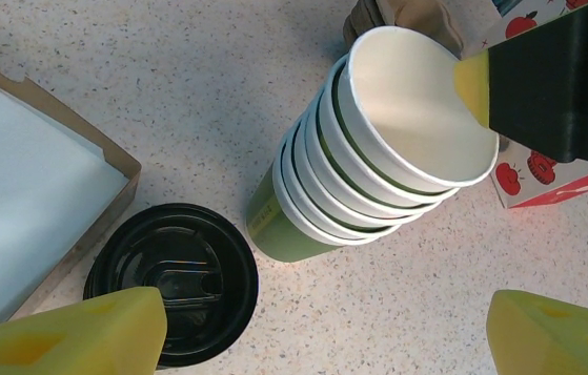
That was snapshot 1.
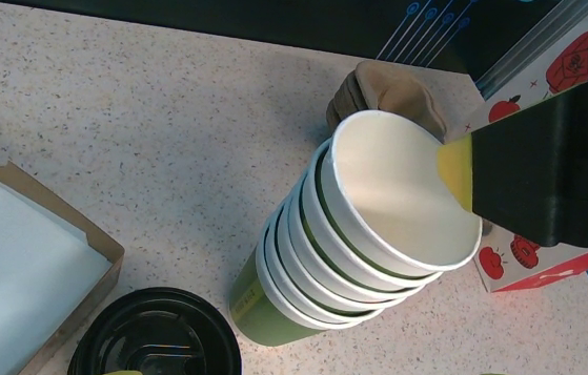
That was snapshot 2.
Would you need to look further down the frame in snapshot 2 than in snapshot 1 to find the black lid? yes
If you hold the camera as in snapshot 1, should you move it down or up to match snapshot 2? up
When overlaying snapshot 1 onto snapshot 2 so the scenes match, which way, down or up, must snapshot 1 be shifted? down
